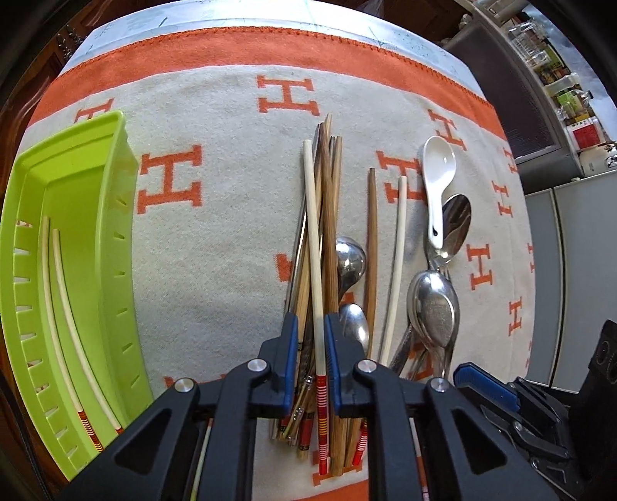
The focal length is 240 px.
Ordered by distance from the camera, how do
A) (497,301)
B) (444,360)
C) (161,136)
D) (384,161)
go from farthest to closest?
(497,301) → (384,161) → (444,360) → (161,136)

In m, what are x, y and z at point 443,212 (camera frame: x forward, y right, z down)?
(0.160, 0.107, -0.039)

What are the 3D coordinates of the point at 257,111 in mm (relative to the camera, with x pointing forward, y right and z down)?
(146, -36, -110)

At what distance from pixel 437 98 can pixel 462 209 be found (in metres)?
0.161

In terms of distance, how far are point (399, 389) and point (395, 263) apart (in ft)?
0.363

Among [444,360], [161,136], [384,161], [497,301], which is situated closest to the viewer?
[161,136]

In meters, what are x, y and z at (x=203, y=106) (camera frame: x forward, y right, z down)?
(0.136, -0.077, -0.115)

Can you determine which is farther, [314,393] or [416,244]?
[416,244]

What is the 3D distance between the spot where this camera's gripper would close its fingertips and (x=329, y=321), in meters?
0.021

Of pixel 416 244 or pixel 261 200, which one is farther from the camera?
pixel 416 244

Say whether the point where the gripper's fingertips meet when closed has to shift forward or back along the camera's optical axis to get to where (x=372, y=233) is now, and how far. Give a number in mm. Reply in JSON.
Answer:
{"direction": "forward", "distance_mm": 29}

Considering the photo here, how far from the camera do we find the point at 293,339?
97 mm

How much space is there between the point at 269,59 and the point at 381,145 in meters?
0.127

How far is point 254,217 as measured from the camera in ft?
0.466

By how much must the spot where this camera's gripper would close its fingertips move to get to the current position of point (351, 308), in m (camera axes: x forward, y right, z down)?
(0.020, 0.029, -0.004)

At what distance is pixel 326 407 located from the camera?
0.130 m

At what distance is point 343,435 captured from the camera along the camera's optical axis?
139mm

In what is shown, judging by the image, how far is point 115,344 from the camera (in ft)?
0.275

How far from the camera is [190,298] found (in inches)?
5.08

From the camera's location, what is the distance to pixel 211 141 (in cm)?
13.7

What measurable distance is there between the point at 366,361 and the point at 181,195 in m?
0.138

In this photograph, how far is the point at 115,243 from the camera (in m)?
0.097

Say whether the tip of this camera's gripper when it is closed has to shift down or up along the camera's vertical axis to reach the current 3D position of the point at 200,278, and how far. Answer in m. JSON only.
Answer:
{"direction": "up", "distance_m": 0.025}

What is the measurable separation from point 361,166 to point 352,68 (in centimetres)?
11.9

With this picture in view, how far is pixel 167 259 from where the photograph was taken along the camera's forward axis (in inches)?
4.98

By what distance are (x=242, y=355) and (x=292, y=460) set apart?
0.100 m
